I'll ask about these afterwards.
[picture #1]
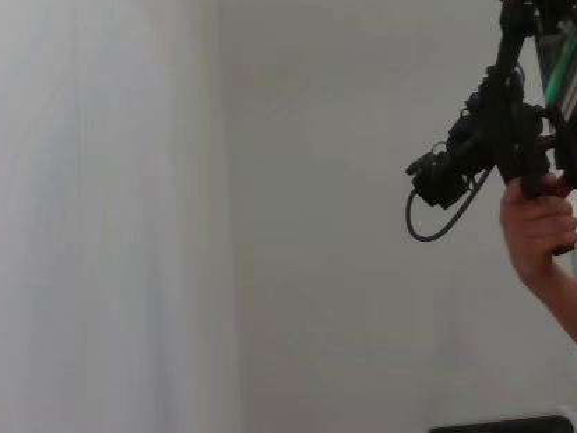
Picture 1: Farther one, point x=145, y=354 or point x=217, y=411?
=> point x=217, y=411
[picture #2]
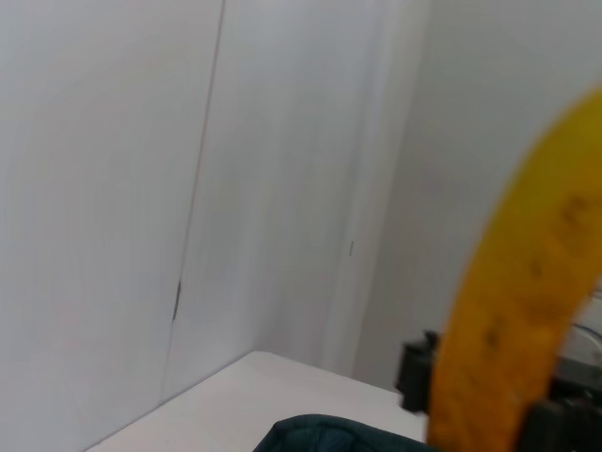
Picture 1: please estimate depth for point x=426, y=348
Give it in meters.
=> 1.62 meters
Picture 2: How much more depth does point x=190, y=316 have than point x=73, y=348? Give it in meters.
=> 0.18 meters
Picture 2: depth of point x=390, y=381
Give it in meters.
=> 1.63 meters
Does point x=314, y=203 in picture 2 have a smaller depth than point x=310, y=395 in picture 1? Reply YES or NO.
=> YES
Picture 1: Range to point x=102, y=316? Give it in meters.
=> 1.00 meters
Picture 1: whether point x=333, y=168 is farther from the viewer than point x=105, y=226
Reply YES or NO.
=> YES
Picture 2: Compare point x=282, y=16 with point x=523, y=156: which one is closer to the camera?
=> point x=282, y=16
